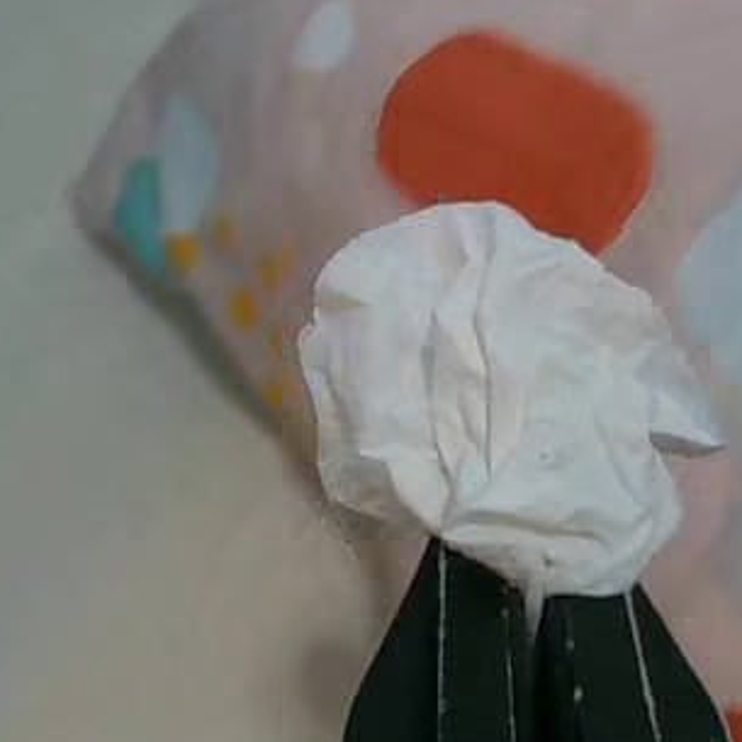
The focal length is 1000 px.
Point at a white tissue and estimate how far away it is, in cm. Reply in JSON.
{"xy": [499, 388], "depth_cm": 9.8}
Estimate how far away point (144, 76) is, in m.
0.361
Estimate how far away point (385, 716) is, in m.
0.074
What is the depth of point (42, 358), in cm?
38.5
